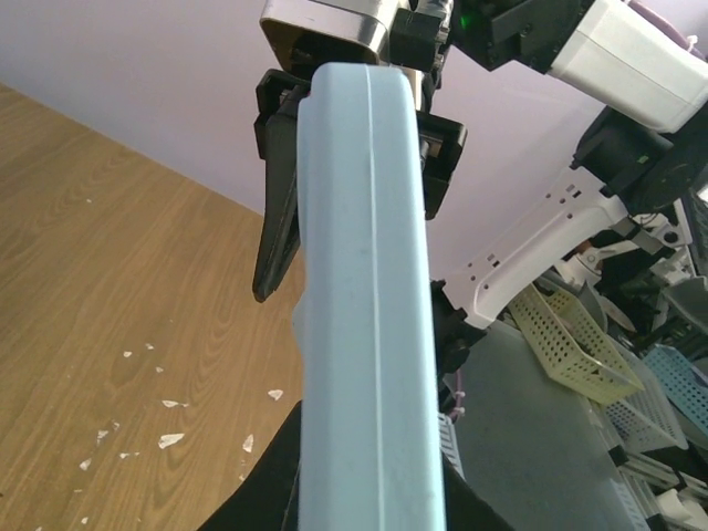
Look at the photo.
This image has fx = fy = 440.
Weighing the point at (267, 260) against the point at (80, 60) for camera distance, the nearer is the point at (267, 260).
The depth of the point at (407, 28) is 140 mm.
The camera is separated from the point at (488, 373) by 736 mm.
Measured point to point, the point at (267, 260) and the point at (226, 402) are 281 mm apart.
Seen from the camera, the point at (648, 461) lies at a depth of 761 mm.
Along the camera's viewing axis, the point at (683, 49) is 357 mm out.
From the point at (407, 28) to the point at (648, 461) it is 905 mm.
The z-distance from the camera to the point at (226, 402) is 416 mm.
